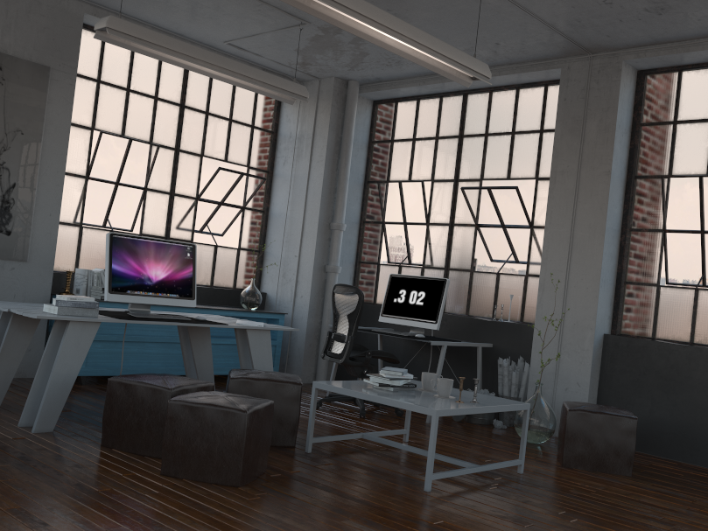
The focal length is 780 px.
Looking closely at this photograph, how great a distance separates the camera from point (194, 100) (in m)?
8.00

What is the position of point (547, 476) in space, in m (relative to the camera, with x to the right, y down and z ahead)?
(1.23, 1.34, 4.90)

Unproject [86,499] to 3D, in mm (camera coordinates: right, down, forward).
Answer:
(-1178, 1029, 3424)

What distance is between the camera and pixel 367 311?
27.2 feet

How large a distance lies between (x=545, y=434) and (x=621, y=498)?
54.5 inches

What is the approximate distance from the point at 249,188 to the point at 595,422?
15.0ft

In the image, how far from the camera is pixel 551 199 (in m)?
6.72

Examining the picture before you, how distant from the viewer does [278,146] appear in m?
8.76

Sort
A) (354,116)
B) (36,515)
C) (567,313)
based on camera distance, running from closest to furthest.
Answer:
(36,515) < (567,313) < (354,116)

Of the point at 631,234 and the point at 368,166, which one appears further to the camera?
the point at 368,166

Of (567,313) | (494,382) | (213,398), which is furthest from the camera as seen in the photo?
(494,382)

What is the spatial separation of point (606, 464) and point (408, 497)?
1.83 meters

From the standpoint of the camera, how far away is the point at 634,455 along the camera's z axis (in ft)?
16.9

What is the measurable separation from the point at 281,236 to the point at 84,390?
2.99m

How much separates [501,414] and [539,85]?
3066mm

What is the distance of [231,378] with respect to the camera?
16.0 feet

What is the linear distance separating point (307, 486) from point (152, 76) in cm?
500

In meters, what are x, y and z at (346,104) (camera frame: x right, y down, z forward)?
(-0.07, -1.72, 8.32)

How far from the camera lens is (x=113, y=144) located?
724 cm

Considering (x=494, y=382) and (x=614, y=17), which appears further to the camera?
(x=494, y=382)

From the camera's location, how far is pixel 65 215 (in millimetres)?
7073

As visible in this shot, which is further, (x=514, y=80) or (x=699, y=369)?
(x=514, y=80)

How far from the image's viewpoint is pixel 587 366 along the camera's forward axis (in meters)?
6.34
